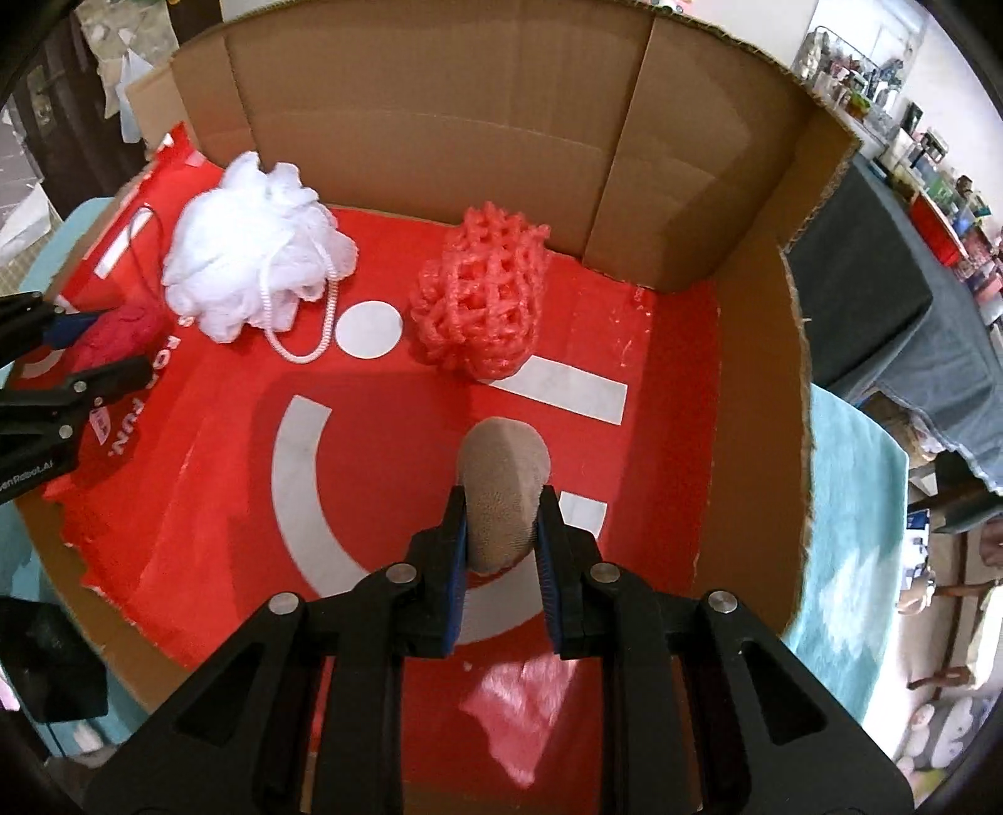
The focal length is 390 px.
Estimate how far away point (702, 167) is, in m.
0.120
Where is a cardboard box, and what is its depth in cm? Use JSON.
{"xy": [670, 154], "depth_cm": 12.2}
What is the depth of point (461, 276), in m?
0.119
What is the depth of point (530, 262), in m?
0.129
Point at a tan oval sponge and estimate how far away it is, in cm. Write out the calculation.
Pixel: (503, 462)
Opposite edges: (504, 418), (504, 568)
Size in pixels = 568 − 418 = 150 px
Actual size ≈ 4.8 cm
Distance = focal length × actual size / size in pixels = 390 × 4.8 / 150 = 12.5 cm
